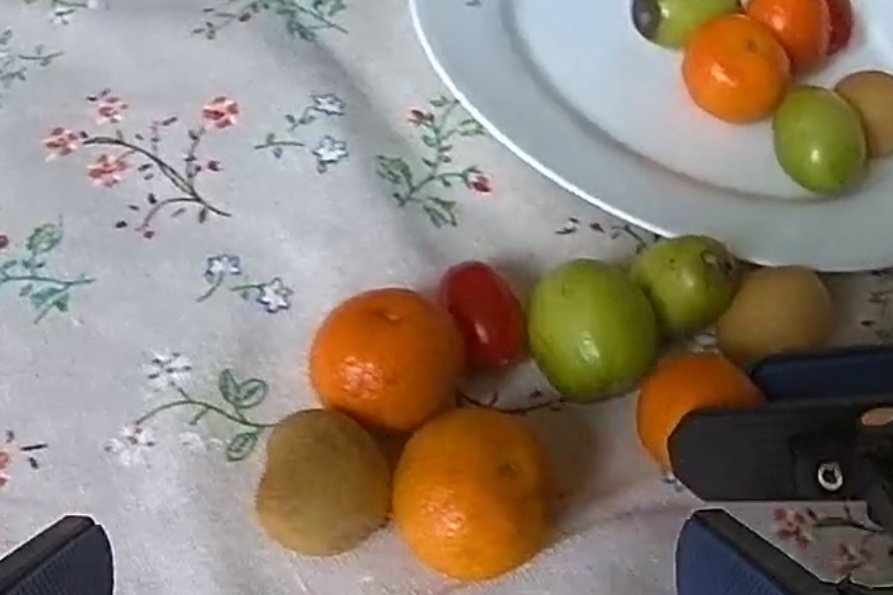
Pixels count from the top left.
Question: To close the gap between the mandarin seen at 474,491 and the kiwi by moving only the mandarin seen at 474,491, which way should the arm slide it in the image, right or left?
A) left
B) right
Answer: A

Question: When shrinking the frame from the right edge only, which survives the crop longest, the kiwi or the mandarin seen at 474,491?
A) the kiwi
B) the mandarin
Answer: A

